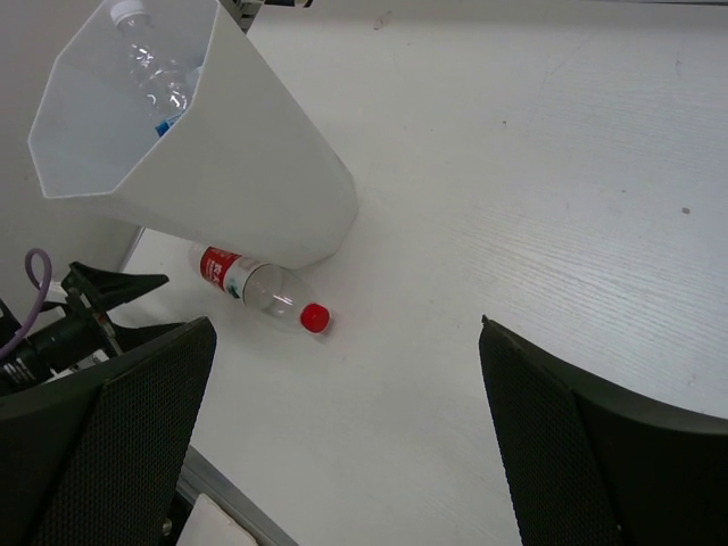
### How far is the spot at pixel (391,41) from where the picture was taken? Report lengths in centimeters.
about 62.0 cm

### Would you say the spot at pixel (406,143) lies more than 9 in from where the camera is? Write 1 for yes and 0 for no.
1

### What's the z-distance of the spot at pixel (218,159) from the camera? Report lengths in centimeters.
about 35.2 cm

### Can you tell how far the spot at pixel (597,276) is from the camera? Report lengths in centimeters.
about 42.8 cm

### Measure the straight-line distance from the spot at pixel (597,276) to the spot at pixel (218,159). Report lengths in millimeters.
about 361 mm

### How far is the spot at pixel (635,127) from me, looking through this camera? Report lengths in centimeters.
about 44.8 cm

